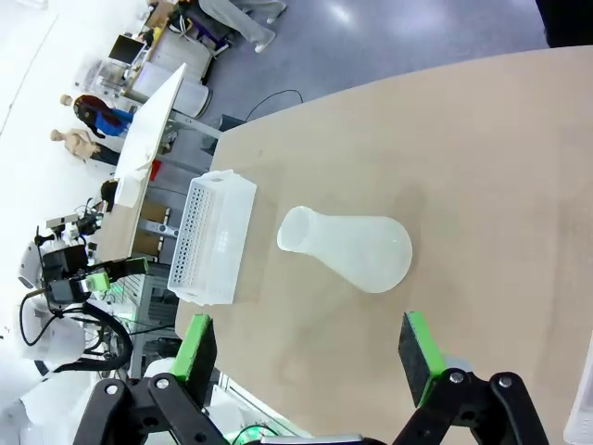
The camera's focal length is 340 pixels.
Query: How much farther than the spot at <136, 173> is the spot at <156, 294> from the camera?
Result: Along the optical axis, the spot at <156, 294> is offset behind the spot at <136, 173> by 0.53 metres.
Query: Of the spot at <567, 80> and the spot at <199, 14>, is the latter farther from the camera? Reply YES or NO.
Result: YES.
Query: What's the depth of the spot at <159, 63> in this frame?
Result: From where the picture was taken, the spot at <159, 63> is about 3.07 metres away.
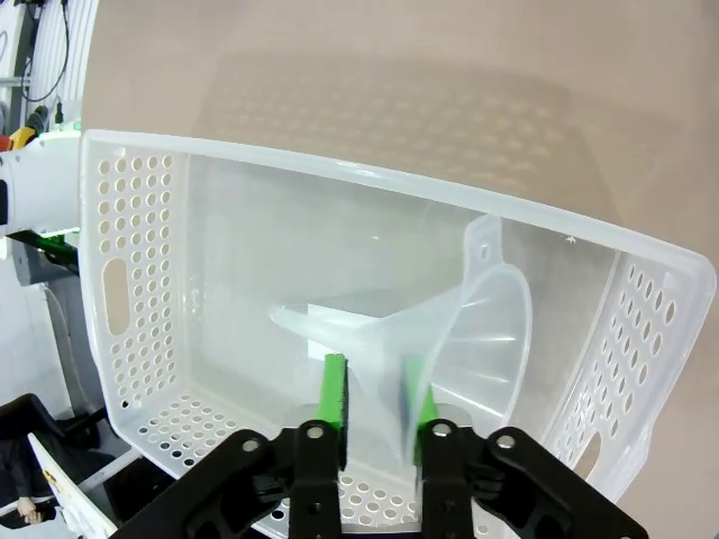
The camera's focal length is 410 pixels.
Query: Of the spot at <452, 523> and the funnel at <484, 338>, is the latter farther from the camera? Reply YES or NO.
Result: YES.
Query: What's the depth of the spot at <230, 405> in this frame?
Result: From where the picture was taken, the spot at <230, 405> is about 0.29 metres away.
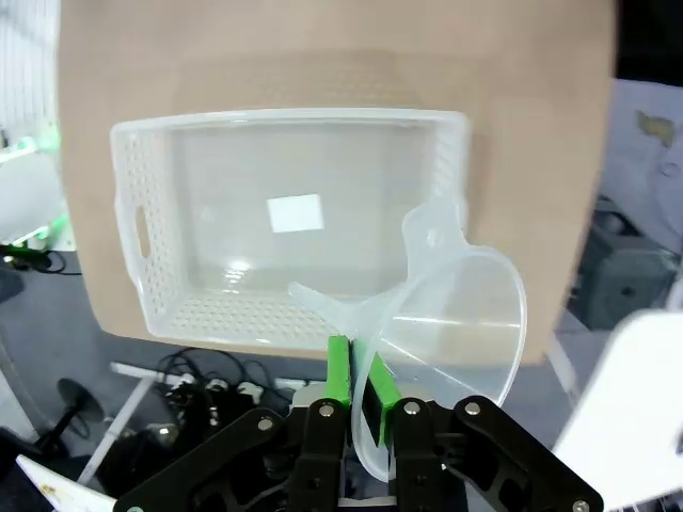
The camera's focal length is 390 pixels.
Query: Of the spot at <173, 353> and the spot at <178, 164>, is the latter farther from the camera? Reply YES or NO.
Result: NO.
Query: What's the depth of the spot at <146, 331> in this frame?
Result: From where the picture was taken, the spot at <146, 331> is about 0.45 metres away.
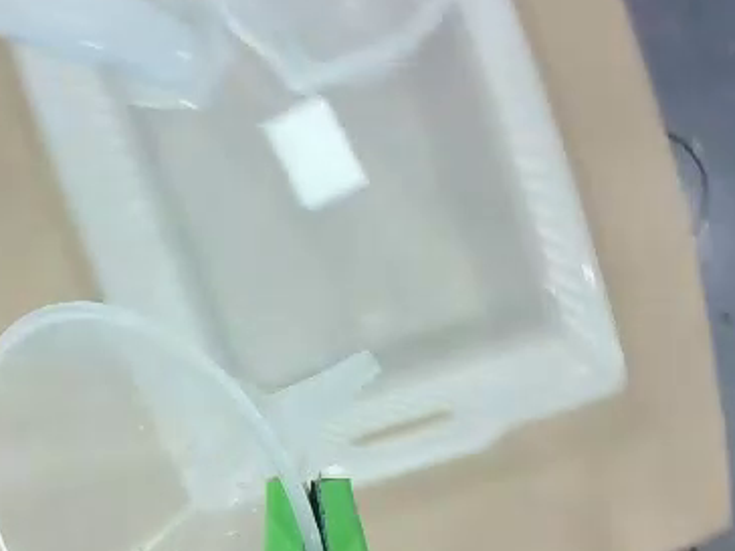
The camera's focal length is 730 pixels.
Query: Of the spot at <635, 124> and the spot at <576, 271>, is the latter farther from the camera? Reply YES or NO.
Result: NO.
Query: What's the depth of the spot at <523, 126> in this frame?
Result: From where the picture was taken, the spot at <523, 126> is about 0.32 metres away.
